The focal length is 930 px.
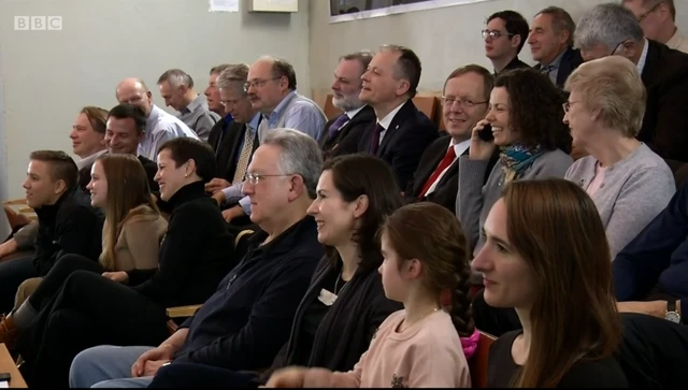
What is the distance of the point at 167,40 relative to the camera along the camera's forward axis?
25.8 feet

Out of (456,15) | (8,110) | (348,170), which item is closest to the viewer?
(348,170)

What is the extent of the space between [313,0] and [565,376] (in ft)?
21.8

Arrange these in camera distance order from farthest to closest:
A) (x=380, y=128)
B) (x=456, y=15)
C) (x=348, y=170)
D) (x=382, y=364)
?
(x=456, y=15) > (x=380, y=128) > (x=348, y=170) > (x=382, y=364)

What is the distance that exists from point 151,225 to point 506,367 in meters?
2.53

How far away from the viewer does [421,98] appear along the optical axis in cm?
534

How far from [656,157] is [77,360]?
199cm

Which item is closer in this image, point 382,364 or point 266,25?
point 382,364

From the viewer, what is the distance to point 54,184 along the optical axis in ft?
15.5

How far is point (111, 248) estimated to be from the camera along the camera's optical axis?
161 inches

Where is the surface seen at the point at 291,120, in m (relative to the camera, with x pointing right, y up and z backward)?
(-0.30, 0.42, -5.27)

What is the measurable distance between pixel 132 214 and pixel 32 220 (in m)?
1.87

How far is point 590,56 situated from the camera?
3797mm

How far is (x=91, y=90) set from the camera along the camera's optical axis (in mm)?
7785

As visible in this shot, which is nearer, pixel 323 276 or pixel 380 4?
pixel 323 276

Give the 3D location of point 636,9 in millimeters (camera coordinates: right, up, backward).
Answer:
(1260, 800, -3992)

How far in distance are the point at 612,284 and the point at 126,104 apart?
4.29 meters

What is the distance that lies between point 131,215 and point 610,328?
9.26ft

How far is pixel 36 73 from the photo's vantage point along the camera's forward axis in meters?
7.64

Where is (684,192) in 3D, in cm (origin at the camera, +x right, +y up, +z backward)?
(98, 1, -268)

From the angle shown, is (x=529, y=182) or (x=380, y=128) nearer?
(x=529, y=182)

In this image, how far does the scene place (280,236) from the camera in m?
2.97

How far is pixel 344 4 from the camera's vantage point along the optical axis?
23.2ft
